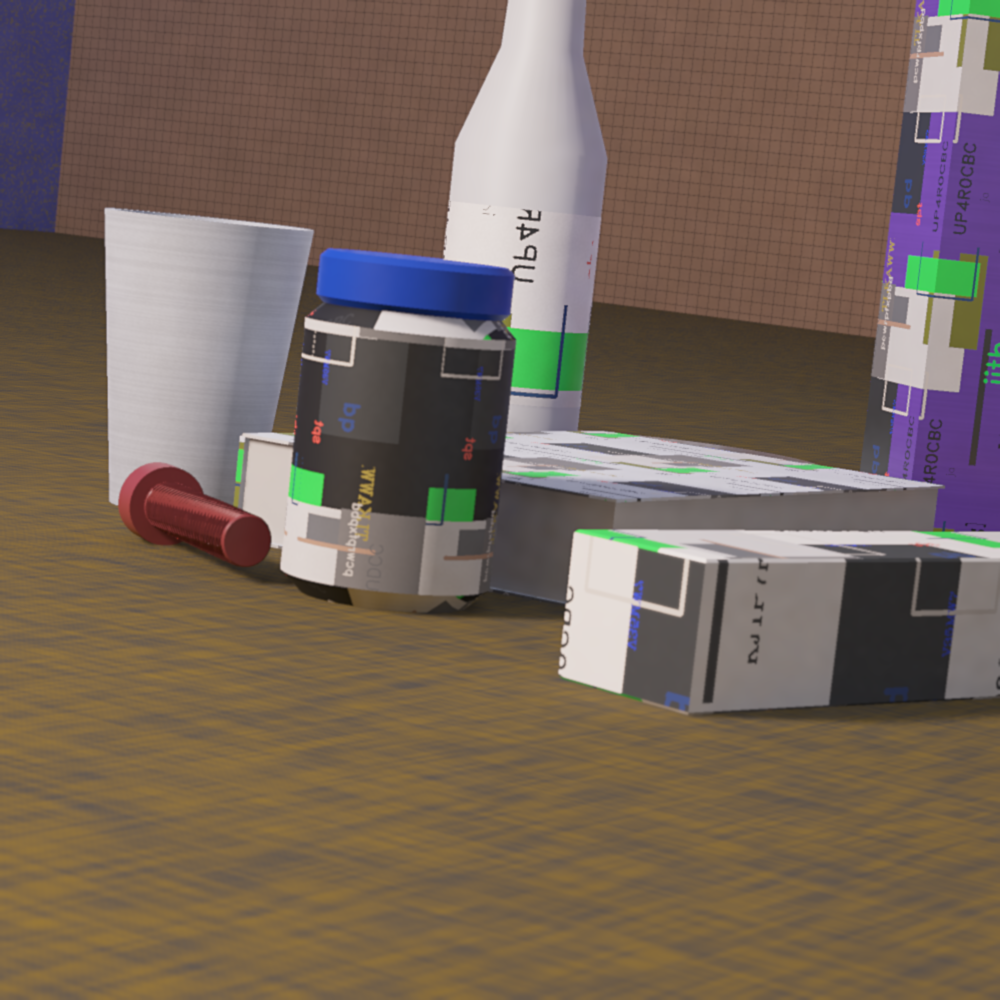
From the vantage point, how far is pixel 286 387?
162.0 centimetres

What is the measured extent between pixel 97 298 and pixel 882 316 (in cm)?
139.2

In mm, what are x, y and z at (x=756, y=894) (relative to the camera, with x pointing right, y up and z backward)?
(46, -70, -508)

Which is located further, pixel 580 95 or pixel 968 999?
pixel 580 95

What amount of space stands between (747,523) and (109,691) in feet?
1.041

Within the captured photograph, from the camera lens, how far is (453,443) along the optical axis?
31.32 inches

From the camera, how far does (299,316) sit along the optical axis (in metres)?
2.483

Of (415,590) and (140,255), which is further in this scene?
(140,255)

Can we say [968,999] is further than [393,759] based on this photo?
No

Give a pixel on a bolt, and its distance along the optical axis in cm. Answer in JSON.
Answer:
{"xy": [190, 516], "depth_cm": 84.8}

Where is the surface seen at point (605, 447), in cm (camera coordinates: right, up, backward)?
(3.8, 1.9, -101.7)

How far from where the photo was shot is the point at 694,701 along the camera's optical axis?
2.245 feet

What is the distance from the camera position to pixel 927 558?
735 millimetres

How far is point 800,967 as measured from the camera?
0.460 metres

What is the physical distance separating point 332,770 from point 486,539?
0.796 feet

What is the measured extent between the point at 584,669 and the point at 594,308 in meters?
2.815

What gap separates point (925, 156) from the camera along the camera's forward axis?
3.566ft

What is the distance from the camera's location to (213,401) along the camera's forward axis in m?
0.963
